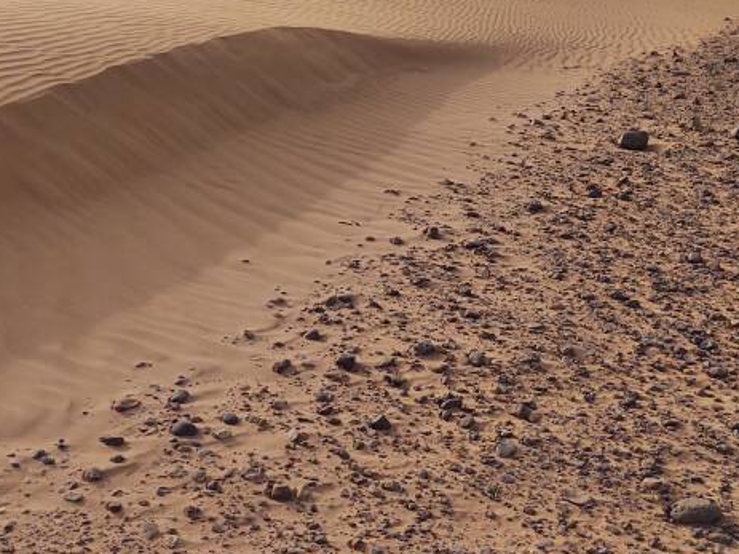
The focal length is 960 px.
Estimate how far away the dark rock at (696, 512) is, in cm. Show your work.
Edge pixels: (669, 512), (723, 512)
True size ≈ 21.0 cm
Apparent size = 723 − 669 = 54 px
Distance from the camera = focal length × true size / apparent size = 960 × 21.0 / 54 = 373.3 cm
